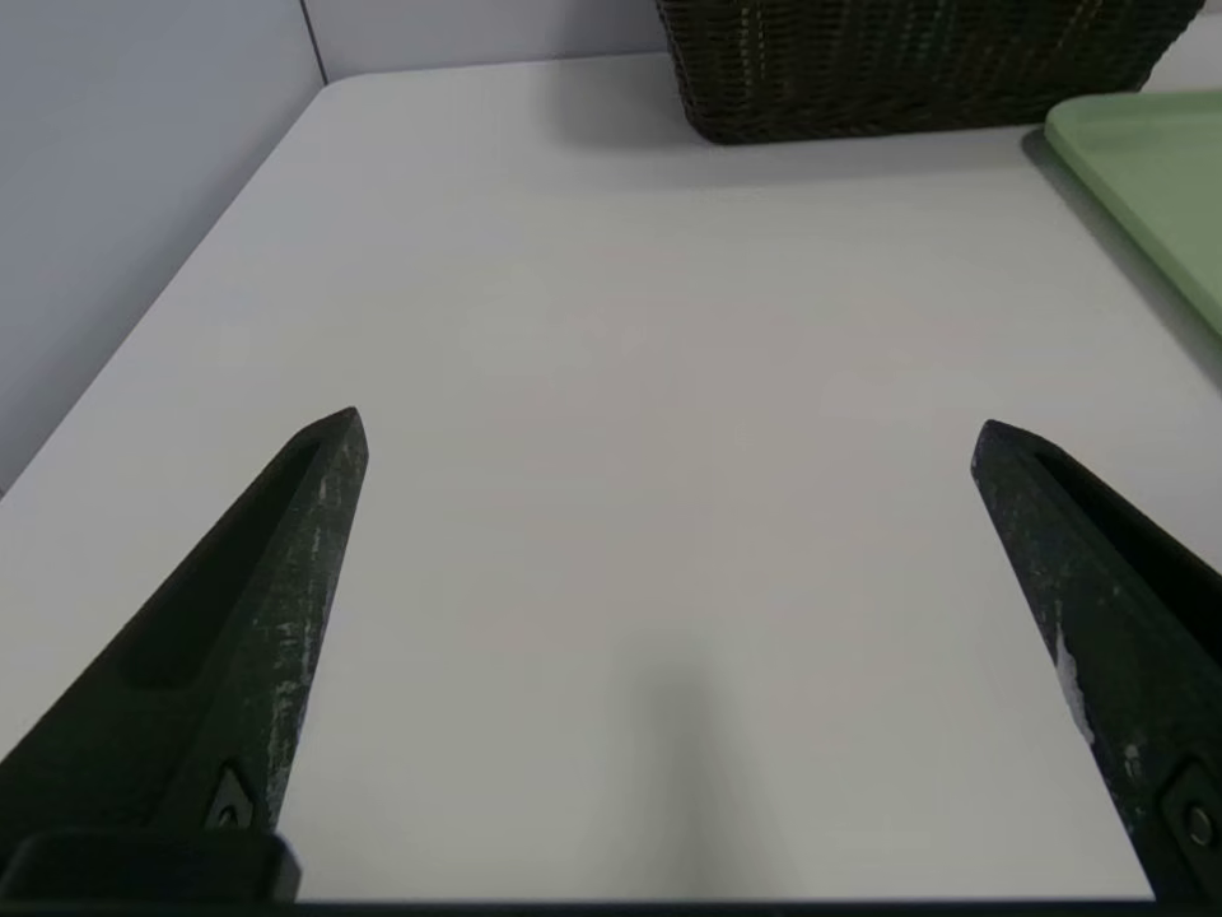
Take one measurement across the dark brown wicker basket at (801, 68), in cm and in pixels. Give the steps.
Actual size ≈ 23.8 cm
Edges: (676, 71), (1148, 71)
Size in the image = 1148 − 676 = 472 px
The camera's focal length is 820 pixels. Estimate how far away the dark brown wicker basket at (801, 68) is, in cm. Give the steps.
Depth = focal length × actual size / size in the image = 820 × 23.8 / 472 = 41.3 cm
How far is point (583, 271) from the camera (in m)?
0.359
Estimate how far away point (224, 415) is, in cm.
30.5
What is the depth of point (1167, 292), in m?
0.313
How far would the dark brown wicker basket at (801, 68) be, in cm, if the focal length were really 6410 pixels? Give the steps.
Depth = focal length × actual size / size in the image = 6410 × 23.8 / 472 = 323.2 cm
